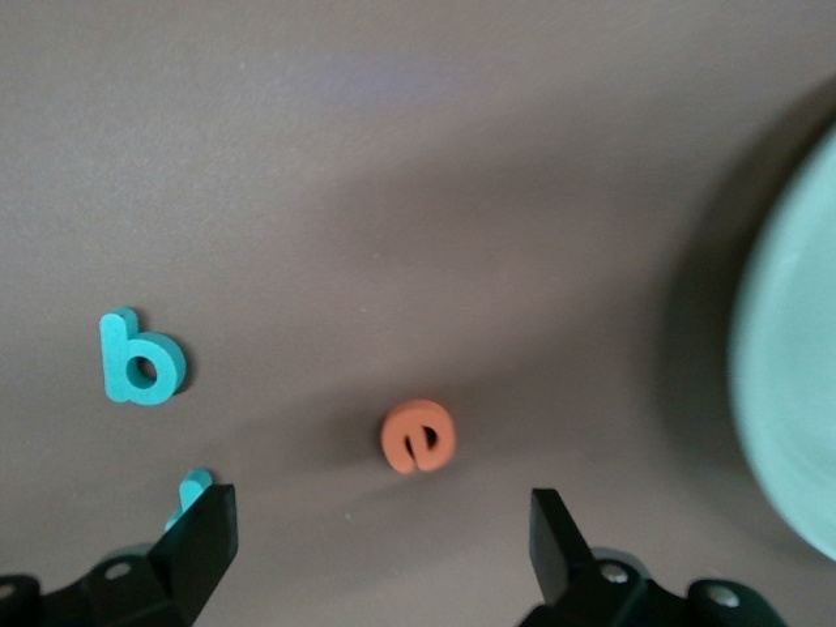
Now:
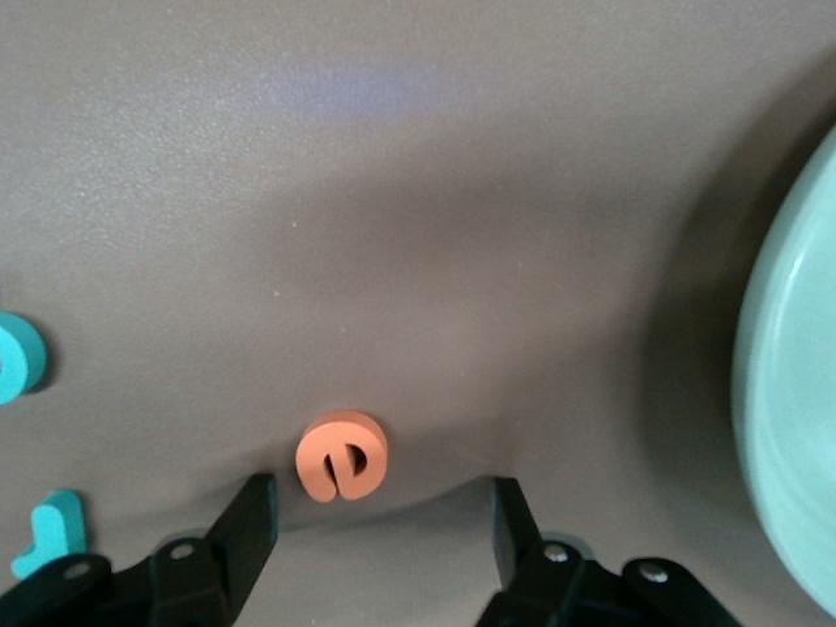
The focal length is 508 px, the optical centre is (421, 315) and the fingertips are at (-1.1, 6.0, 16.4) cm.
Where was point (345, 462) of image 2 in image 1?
[421, 441]
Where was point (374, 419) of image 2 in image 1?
[442, 405]
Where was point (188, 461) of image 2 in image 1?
[294, 441]
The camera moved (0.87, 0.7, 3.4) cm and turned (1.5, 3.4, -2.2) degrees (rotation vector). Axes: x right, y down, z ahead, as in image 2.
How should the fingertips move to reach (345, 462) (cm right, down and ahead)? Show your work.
Match in image 1: (421, 441)
Lens distortion: small
With the camera's turn undone = (421, 441) rotated by (-1.5, -3.4, 2.2) degrees = (386, 455)
Shift in x = 386 - 345 = 41 px
Pixels from centre = 386 - 421 = -35 px
Depth = (focal length * move right - pixels from centre * move ahead) / shift = (508 * 0.87 - (-35) * 3.4) / 41 = (441.96 - (-119)) / 41 = 560.96 / 41 = 13.7 cm
Right of the camera = (x - centre x) * depth / focal length = (345 - 421) * 13.7 / 508 = -2.0 cm
Down from the camera = (y - centre y) * depth / focal length = (462 - 315) * 13.7 / 508 = 4.0 cm
Offset = (right, down, depth) - fingertips = (-2.0, 4.0, 13.7) - (-1.1, 6.0, 16.4) = (-0.9, -2.0, -2.7) cm
Would the fingertips close on that exact spot? no
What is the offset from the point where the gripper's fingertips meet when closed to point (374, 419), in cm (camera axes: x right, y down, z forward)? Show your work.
Match in image 1: (442, 405)
Lens distortion: small
With the camera's turn undone = (442, 405) rotated by (-1.5, -3.4, 2.2) degrees = (408, 419)
Shift in x = 408 - 374 = 34 px
Pixels from centre = 408 - 421 = -13 px
Depth = (focal length * move right - pixels from centre * move ahead) / shift = (508 * 0.87 - (-13) * 3.4) / 34 = (441.96 - (-44.2)) / 34 = 486.16 / 34 = 14.3 cm
Right of the camera = (x - centre x) * depth / focal length = (374 - 421) * 14.3 / 508 = -1.3 cm
Down from the camera = (y - centre y) * depth / focal length = (419 - 315) * 14.3 / 508 = 2.9 cm
Offset = (right, down, depth) - fingertips = (-1.3, 2.9, 14.3) - (-1.1, 6.0, 16.4) = (-0.2, -3.1, -2.1) cm
Would the fingertips close on that exact spot? no
